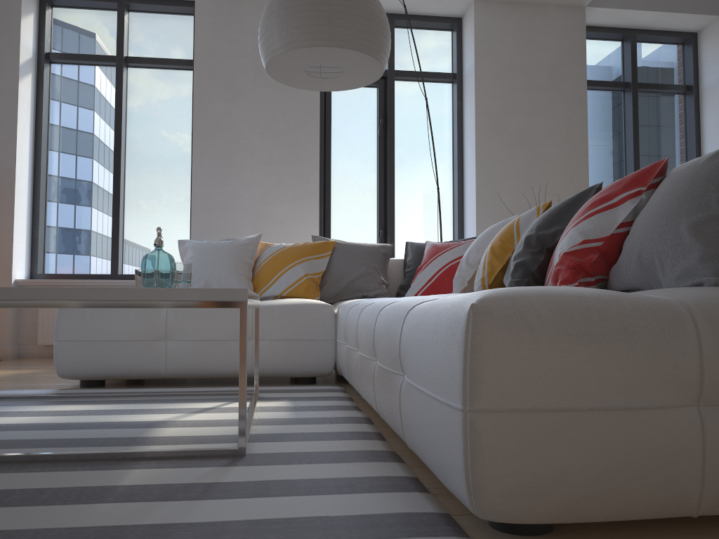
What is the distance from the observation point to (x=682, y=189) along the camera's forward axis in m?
1.58

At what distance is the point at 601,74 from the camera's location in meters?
5.89

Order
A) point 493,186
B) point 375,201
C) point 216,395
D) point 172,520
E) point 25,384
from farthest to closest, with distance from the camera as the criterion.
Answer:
point 375,201, point 493,186, point 25,384, point 216,395, point 172,520

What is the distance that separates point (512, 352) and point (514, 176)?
14.6ft

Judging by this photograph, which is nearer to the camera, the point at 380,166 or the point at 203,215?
the point at 203,215

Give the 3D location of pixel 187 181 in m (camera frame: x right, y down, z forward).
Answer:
(-1.48, -0.75, 5.33)

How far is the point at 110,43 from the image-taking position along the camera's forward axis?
5.32 metres

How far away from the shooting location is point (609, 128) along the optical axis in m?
5.87

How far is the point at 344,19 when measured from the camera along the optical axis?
255 centimetres

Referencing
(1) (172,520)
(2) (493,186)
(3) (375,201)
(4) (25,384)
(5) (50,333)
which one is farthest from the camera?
(3) (375,201)

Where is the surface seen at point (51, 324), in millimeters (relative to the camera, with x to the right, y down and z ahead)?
(-2337, 418, 4726)

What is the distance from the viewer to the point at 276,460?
5.14 ft

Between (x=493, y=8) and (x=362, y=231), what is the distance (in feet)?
7.21

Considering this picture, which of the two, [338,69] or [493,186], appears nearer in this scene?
[338,69]

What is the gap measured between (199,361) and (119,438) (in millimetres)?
1205

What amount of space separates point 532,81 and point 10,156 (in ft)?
13.9

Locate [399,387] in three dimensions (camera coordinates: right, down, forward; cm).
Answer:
(10, 28, 150)

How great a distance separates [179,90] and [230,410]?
12.7 ft

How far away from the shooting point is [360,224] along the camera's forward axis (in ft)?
18.1

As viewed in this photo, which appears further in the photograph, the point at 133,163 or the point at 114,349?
the point at 133,163

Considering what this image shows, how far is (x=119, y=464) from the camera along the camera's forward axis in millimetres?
1522

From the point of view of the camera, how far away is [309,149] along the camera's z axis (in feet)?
16.5

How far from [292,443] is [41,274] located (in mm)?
4062
